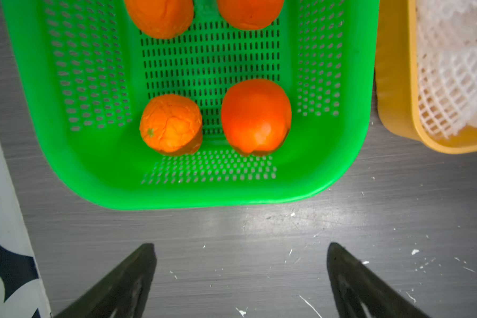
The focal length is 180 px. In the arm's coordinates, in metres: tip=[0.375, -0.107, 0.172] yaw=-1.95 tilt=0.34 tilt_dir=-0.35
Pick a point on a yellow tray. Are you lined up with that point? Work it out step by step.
Yellow tray: at (395, 58)
Spot straight below the gripper: (236, 208)
Gap right in the image ~ 0.154 m
Gap up in the image ~ 0.126 m
Image right, in the arm's axes = (cos(yaw), sin(yaw)) = (cos(-1.95), sin(-1.95)) = (-0.370, -0.929)
Image up, in the arm's axes = (-sin(yaw), cos(yaw)) = (0.929, -0.370)
Move = gap right * image right + gap up * image up = 0.154 * (-0.370, -0.929) + 0.126 * (0.929, -0.370) = (0.060, -0.190) m
New position = tip + move = (0.375, -0.107) + (0.060, -0.190) = (0.435, -0.297) m
Length of the move = sqrt(0.060**2 + (-0.190)**2) = 0.199 m
Lined up (within 0.02 m)? 0.199 >= 0.02, so no
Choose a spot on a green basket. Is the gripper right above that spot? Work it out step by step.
Green basket: at (94, 69)
Spot straight below the gripper: (236, 208)
Gap right in the image ~ -0.145 m
Gap up in the image ~ 0.119 m
Image right, in the arm's axes = (cos(yaw), sin(yaw)) = (cos(-1.95), sin(-1.95)) = (-0.370, -0.929)
Image up, in the arm's axes = (-sin(yaw), cos(yaw)) = (0.929, -0.370)
Move = gap right * image right + gap up * image up = -0.145 * (-0.370, -0.929) + 0.119 * (0.929, -0.370) = (0.164, 0.091) m
New position = tip + move = (0.375, -0.107) + (0.164, 0.091) = (0.539, -0.016) m
Length of the move = sqrt(0.164**2 + 0.091**2) = 0.188 m
Lined up (within 0.02 m)? 0.188 >= 0.02, so no
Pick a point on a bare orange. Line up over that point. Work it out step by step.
Bare orange: at (163, 18)
Spot straight below the gripper: (236, 208)
Gap right in the image ~ -0.070 m
Gap up in the image ~ 0.158 m
Image right, in the arm's axes = (cos(yaw), sin(yaw)) = (cos(-1.95), sin(-1.95)) = (-0.370, -0.929)
Image up, in the arm's axes = (-sin(yaw), cos(yaw)) = (0.929, -0.370)
Move = gap right * image right + gap up * image up = -0.070 * (-0.370, -0.929) + 0.158 * (0.929, -0.370) = (0.173, 0.007) m
New position = tip + move = (0.375, -0.107) + (0.173, 0.007) = (0.548, -0.100) m
Length of the move = sqrt(0.173**2 + 0.007**2) = 0.173 m
Lined up before the move (within 0.02 m)? 0.173 >= 0.02, so no
